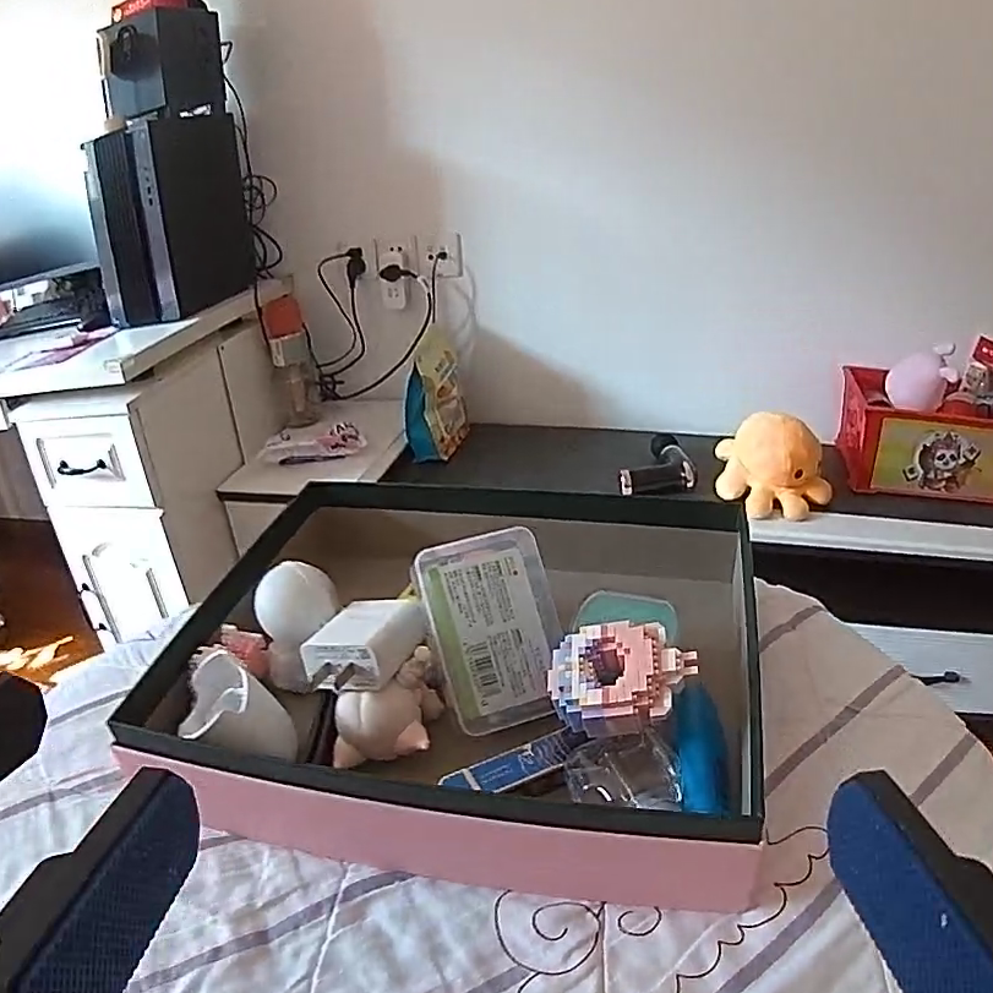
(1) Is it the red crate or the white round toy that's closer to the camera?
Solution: The white round toy
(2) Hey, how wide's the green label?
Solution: 0.047 m
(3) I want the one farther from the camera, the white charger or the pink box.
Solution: The white charger
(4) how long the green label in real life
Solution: 0.072 m
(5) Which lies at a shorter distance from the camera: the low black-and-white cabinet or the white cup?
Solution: The white cup
